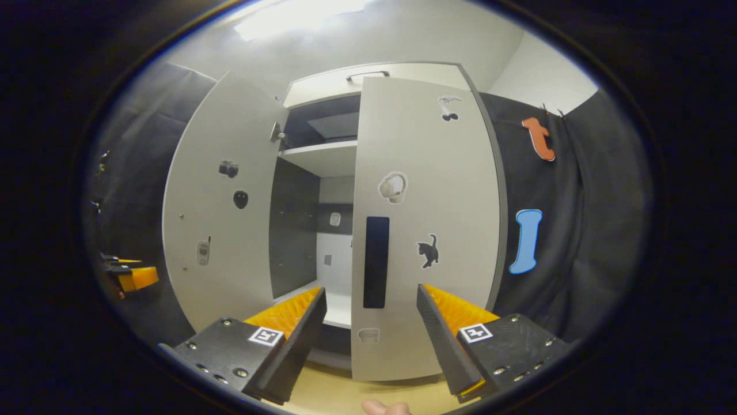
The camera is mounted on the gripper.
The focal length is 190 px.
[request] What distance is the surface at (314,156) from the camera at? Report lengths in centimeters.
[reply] 40.2 cm
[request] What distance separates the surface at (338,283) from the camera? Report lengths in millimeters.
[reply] 616 mm
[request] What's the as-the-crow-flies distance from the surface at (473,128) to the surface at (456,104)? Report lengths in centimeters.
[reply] 6.2 cm
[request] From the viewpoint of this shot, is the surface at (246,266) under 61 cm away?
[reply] yes
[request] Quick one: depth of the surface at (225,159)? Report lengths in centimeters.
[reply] 21.3 cm
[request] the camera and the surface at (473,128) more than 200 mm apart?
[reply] yes
